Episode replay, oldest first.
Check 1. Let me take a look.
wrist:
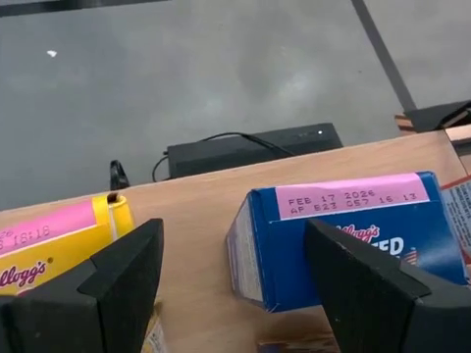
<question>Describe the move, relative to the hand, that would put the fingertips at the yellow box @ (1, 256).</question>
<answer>left by 7.4 cm, down by 0.0 cm and back by 1.4 cm</answer>
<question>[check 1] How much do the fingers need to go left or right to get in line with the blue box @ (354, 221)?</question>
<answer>right by 4.1 cm</answer>
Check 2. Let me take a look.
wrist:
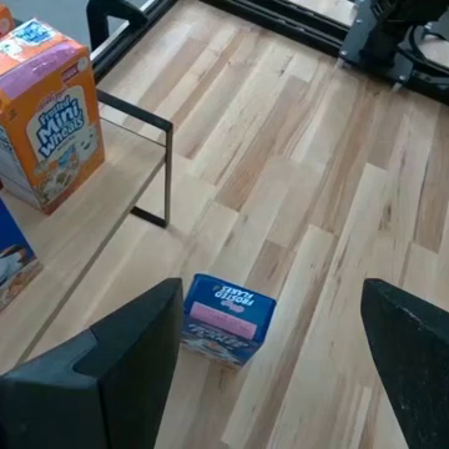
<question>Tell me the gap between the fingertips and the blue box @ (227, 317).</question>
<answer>22.4 cm</answer>
